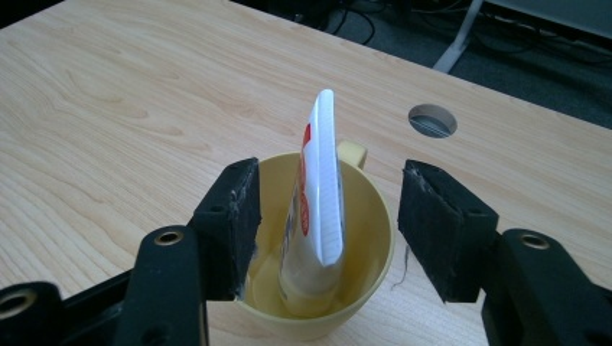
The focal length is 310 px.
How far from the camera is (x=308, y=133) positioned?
10.6cm

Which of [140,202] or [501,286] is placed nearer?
[501,286]

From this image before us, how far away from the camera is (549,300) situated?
2.08 inches

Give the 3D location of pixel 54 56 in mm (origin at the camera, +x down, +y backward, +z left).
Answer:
(-143, -385, 310)

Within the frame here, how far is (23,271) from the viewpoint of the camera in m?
0.231

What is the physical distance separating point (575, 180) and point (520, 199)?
0.203 ft

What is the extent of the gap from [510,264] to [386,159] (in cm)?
23.6

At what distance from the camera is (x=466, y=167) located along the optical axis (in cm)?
29.0

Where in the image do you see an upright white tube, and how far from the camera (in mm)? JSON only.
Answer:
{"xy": [318, 195], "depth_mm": 88}

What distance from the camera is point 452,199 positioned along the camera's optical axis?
78 mm

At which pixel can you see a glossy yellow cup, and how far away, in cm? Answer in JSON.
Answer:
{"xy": [368, 242], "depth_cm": 16.7}

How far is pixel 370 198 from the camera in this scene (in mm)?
163

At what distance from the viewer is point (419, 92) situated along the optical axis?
351mm

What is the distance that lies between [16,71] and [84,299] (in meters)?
0.448

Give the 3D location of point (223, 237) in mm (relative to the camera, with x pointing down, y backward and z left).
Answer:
(15, -74, 19)

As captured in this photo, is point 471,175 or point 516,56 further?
point 516,56

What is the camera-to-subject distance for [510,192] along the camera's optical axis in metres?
0.275

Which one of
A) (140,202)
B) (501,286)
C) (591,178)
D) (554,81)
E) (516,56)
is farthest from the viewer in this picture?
(516,56)

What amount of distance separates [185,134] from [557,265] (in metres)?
0.307
